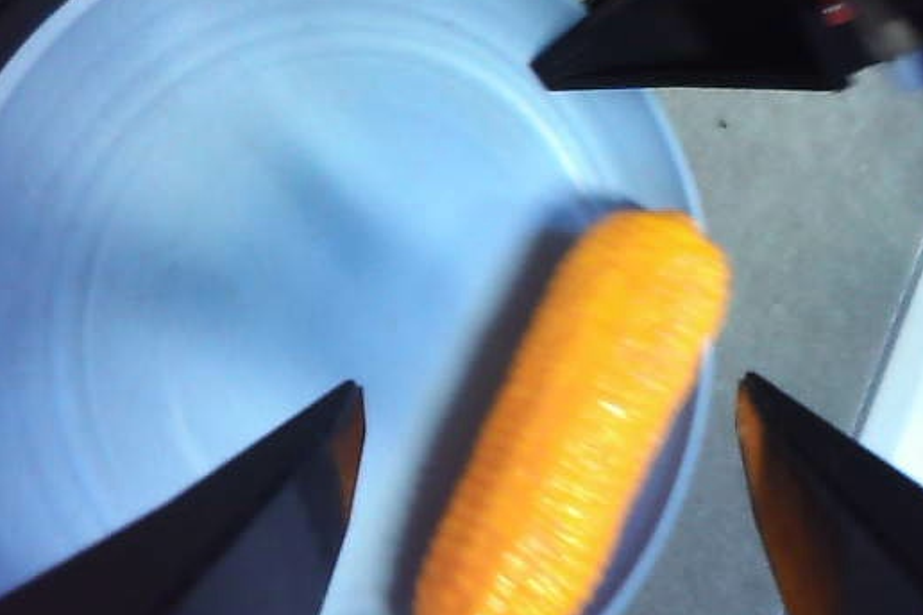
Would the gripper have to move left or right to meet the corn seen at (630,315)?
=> Right.
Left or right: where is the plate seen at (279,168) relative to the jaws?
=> From what I can see, left.
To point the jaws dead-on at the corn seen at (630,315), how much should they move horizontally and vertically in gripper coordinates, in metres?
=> It's 0.02m right and 0.04m down in the gripper's frame.
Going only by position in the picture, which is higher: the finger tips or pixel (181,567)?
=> In the picture, the finger tips appear higher than pixel (181,567).
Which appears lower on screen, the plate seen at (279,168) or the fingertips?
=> The fingertips are lower in the photo.
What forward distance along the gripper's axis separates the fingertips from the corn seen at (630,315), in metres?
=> About 0.10m along the axis.
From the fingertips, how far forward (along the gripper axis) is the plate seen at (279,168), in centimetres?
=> Close to 12cm.
